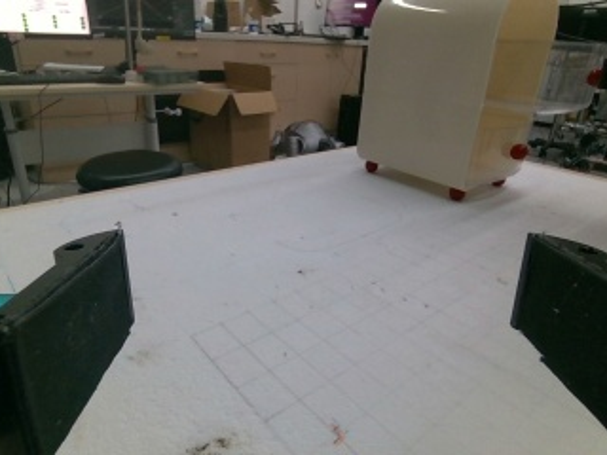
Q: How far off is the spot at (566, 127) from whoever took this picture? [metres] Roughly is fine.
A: 3.04
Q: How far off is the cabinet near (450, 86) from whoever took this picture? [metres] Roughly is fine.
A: 0.43
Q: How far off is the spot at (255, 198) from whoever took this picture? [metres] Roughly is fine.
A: 0.45
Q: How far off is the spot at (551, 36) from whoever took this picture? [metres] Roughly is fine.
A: 0.44
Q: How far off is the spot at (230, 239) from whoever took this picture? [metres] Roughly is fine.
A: 0.35
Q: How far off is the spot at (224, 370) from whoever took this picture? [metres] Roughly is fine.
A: 0.21
